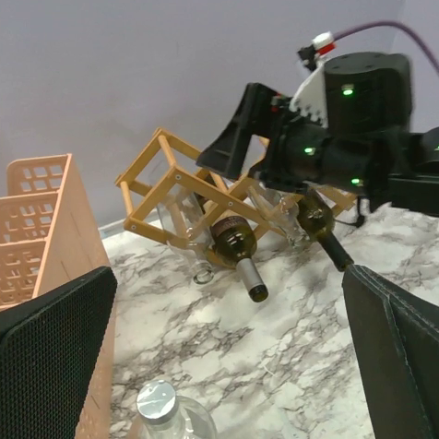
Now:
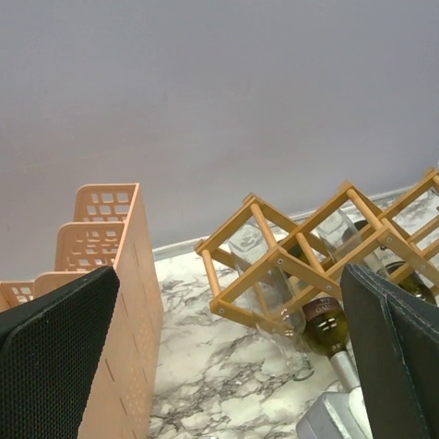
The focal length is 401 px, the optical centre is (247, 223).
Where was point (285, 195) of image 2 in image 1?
hidden
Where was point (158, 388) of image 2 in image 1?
[117, 358]
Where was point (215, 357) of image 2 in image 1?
[172, 321]
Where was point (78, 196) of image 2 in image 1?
[9, 173]
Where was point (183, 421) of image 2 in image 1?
[146, 385]
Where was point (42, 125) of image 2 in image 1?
out of view
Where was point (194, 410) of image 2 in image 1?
[155, 373]
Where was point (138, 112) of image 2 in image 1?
[66, 83]
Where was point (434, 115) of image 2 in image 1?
hidden
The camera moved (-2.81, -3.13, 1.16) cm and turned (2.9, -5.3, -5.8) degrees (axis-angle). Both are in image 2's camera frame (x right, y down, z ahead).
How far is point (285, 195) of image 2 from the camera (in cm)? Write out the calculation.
Same point in image 1: hidden, so can't triangulate
Depth by eye: about 89.0 cm
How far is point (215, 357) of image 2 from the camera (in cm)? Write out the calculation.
Same point in image 1: (172, 321)
Lens distortion: small
Corrected for the turn = (172, 321) rotated by (-2.9, 5.3, 5.8) degrees = (199, 335)
Parallax in y = 335 - 357 = -22 px
Pixels from centre = 335 - 223 = 112 px
Depth = (focal length * move down - pixels from centre * move ahead) / parallax = (401 * (-3.13) - 112 * 1.16) / (-22) = (-1255.13 - 129.92) / (-22) = -1385.05 / (-22) = 63.0 cm
